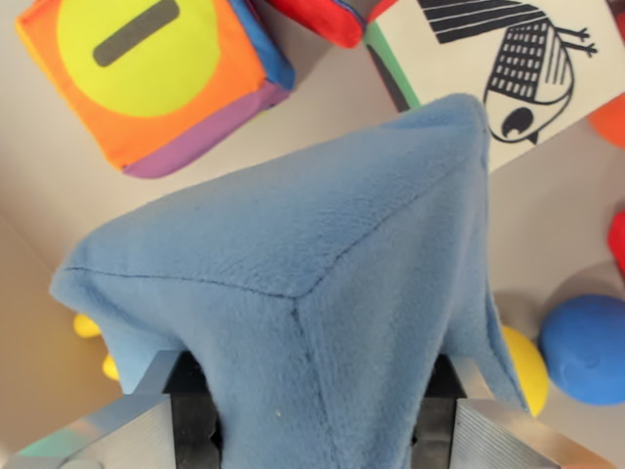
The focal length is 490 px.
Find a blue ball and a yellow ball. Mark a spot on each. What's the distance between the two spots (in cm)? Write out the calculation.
Blue ball: at (582, 336), depth: about 26.6 cm
Yellow ball: at (528, 361), depth: about 27.2 cm
Gap across the image: about 3.0 cm
Depth gap = 27.2 - 26.6 = 0.6 cm
Straight-line distance = sqrt(gap across the image^2 + depth gap^2) = sqrt(3.0^2 + 0.6^2) = 3.1 cm
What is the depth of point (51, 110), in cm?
27.6
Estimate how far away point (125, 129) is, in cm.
20.5
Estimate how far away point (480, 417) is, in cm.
8.3
